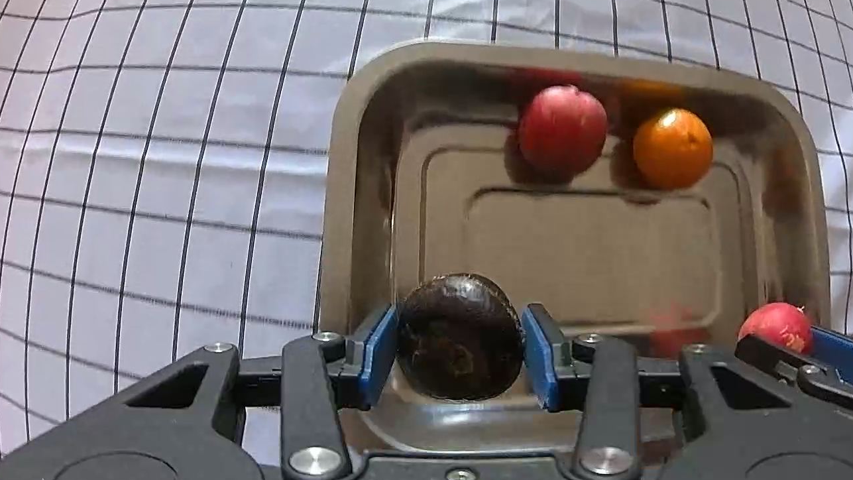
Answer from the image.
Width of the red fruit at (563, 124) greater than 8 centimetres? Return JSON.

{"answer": false}

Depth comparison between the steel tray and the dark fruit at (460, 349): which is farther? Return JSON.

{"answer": "steel tray"}

